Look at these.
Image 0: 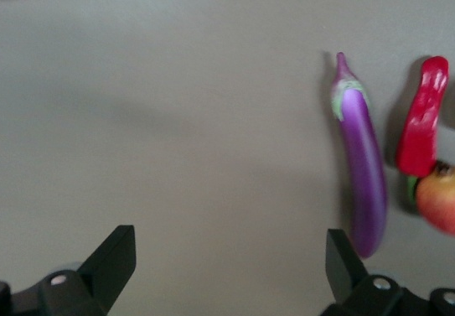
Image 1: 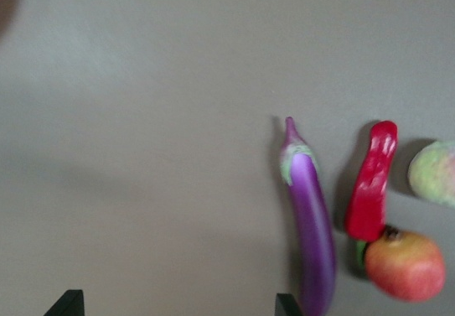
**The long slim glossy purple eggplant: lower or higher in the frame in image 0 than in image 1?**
higher

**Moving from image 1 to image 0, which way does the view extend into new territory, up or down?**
down

